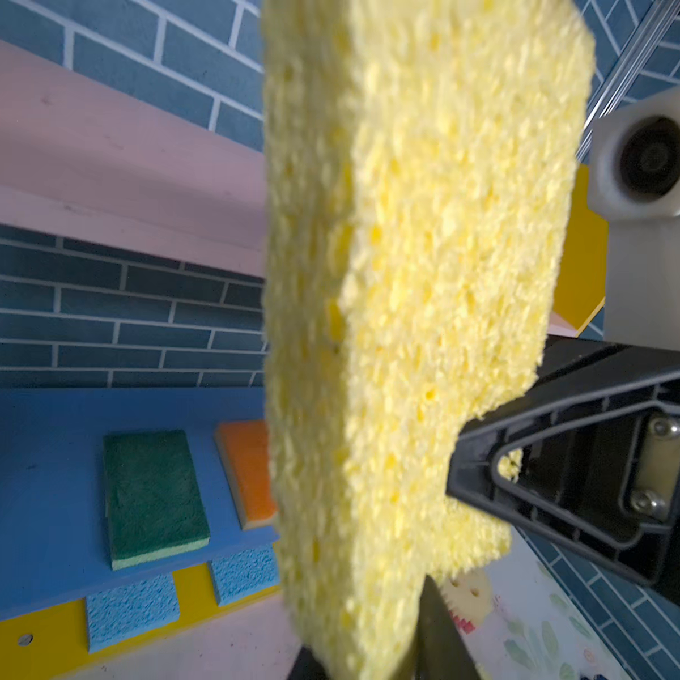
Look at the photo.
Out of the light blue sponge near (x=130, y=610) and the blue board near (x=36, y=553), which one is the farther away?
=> the light blue sponge
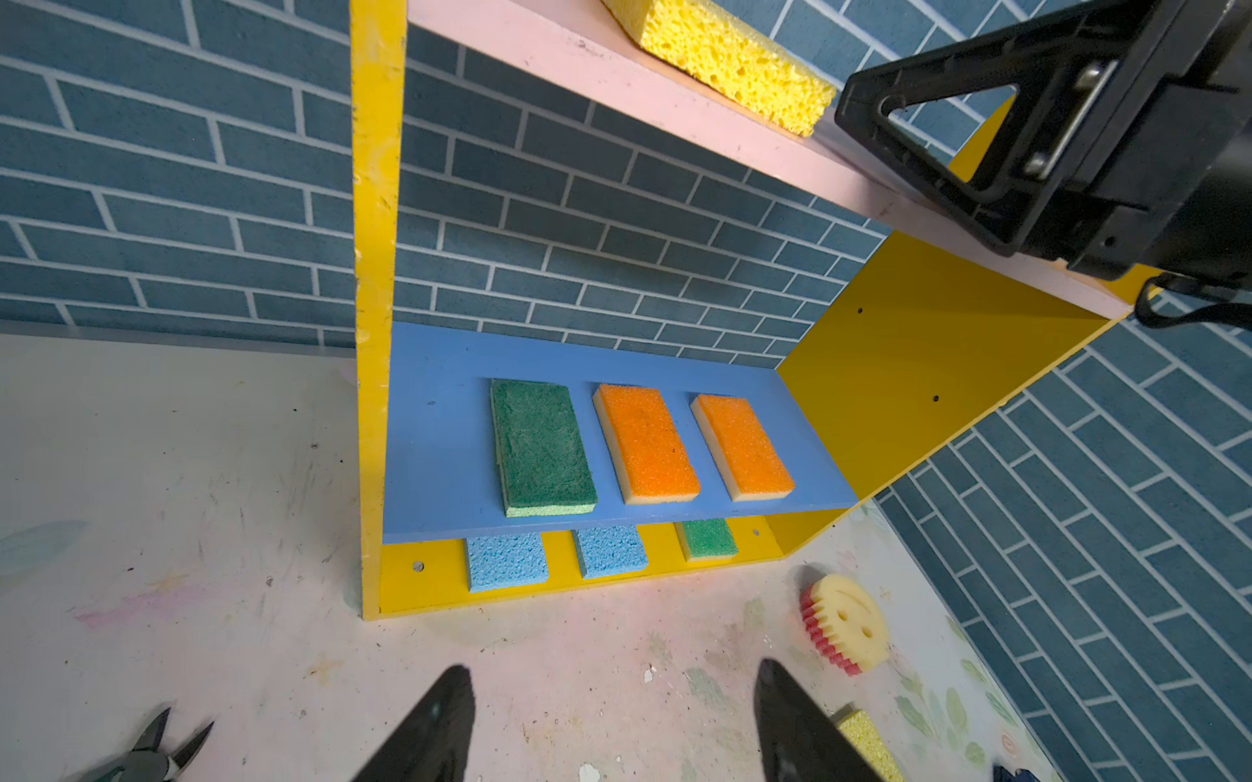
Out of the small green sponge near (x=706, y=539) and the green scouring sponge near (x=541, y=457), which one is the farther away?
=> the small green sponge
